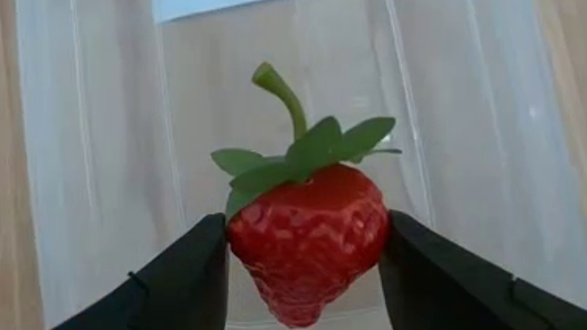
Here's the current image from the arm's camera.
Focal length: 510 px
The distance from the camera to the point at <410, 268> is 8.9 centimetres.
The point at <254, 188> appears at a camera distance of 9.8 centimetres.
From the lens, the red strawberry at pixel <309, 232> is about 9.1 centimetres away.
